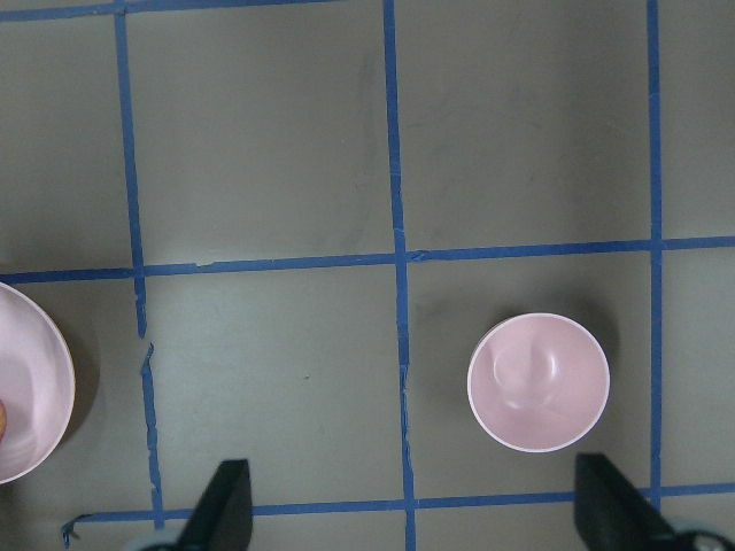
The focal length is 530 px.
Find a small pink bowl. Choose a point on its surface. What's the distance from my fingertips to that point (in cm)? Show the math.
Where the fingertips would meet: pixel (409, 469), depth ≈ 16.0 cm
Small pink bowl: pixel (540, 373), depth ≈ 50.0 cm
Forward = object depth - fingertip depth = 50.0 - 16.0 = 34.0 cm
Right of the fingertips ≈ 14.9 cm
Down from the fingertips ≈ 3.3 cm
Straight-line distance = sqrt(forward^2 + right^2 + down^2) = sqrt(34.0^2 + 14.9^2 + 3.3^2) = 37.3 cm
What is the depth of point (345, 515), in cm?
52.0
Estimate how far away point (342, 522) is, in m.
0.521
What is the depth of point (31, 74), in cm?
48.1
